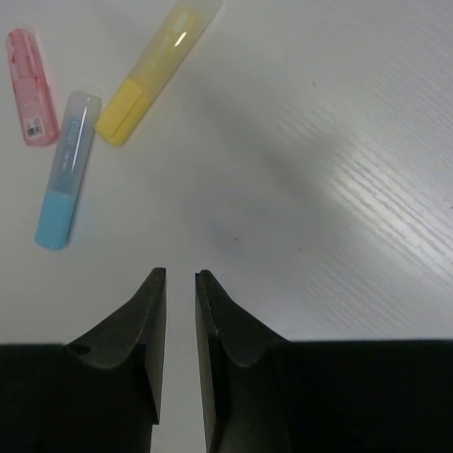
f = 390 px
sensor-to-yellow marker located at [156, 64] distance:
246 millimetres
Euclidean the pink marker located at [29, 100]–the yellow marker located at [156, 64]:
101 millimetres
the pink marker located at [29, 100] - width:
26 millimetres
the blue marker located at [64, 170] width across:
24 millimetres
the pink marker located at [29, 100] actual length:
86 millimetres
